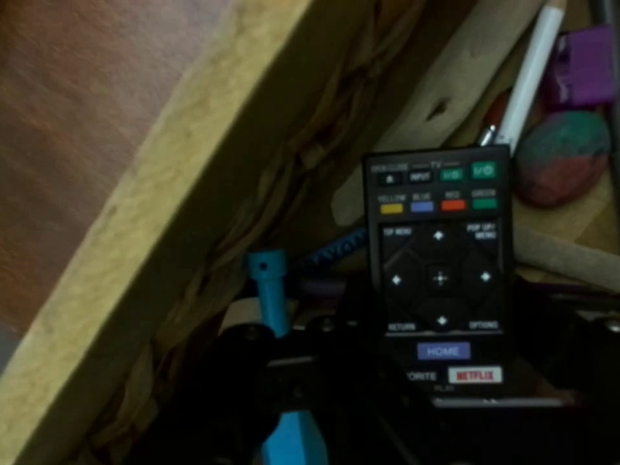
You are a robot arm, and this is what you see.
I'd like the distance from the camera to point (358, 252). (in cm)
Looks like 19.6 cm.

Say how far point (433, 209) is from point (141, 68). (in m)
The distance is about 0.139 m.

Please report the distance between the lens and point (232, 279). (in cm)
The depth is 17.2 cm.

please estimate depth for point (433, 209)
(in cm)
14.5 cm, roughly.

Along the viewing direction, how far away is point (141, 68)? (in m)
It's about 0.206 m away.

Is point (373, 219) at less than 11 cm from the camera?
no

